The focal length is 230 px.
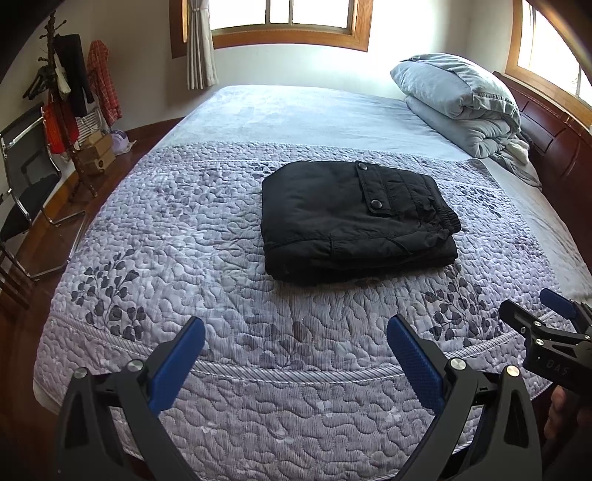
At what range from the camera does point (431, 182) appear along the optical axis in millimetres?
365

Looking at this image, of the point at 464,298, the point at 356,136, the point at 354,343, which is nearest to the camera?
the point at 354,343

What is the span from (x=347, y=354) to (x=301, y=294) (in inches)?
3.94

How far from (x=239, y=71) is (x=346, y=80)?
0.886 meters

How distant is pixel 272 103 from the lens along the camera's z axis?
2.995 feet

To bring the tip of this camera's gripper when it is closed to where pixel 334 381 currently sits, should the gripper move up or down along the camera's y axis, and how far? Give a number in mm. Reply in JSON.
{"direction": "down", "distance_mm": 117}

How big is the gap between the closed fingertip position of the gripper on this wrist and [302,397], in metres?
0.159

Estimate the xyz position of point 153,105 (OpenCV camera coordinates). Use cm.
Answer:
(-134.6, -139.6, 150.4)

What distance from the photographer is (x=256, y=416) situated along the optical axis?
0.205 meters

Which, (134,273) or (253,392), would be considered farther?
(134,273)

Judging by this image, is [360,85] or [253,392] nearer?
[253,392]

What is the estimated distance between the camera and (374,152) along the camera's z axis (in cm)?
63.3

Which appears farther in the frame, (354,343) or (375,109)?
(375,109)

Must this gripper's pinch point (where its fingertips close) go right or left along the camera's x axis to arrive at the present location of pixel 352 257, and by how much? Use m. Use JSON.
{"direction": "right", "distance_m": 0.069}

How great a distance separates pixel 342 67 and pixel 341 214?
182.0cm

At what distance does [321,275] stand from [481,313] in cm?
29.7

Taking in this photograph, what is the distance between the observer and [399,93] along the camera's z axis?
1507 millimetres

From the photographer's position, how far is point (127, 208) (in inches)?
16.17

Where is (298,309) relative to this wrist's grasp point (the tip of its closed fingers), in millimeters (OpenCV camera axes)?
(4, 38, 156)

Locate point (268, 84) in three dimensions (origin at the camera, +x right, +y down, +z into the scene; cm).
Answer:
(-22.2, -139.0, 149.6)

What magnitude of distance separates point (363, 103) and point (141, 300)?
1306mm

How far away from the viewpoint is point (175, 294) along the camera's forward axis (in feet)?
0.937

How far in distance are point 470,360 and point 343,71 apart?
2024mm

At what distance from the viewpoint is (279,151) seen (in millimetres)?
591

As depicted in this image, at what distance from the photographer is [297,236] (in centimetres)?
27.3

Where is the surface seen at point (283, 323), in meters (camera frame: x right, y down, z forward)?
(-0.015, 0.088, 0.273)

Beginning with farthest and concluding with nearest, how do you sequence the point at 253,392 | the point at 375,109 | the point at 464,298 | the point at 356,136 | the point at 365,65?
the point at 365,65
the point at 375,109
the point at 356,136
the point at 464,298
the point at 253,392
